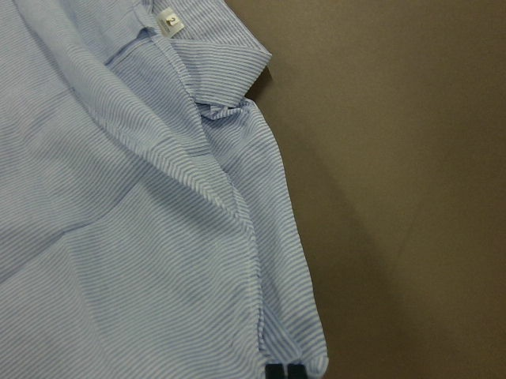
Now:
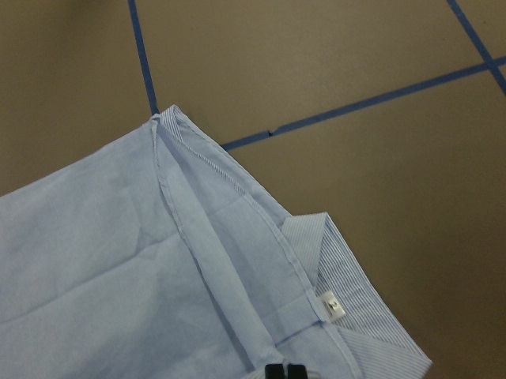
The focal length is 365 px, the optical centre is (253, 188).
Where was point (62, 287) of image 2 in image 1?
out of view
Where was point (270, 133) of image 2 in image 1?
out of view
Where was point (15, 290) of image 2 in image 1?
out of view
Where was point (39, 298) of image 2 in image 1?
out of view
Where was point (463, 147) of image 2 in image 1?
out of view
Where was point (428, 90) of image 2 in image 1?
out of view
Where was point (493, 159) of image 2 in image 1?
out of view
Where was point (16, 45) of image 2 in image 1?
out of view
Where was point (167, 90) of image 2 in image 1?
out of view
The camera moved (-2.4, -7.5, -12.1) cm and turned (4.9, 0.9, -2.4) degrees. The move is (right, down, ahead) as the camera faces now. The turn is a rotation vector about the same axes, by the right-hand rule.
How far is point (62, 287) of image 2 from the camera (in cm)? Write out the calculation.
Match in image 1: out of view, so can't triangulate
Depth by eye ≈ 38.8 cm
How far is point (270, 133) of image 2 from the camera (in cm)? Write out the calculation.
Match in image 1: out of view, so can't triangulate
Depth by eye ≈ 42.6 cm
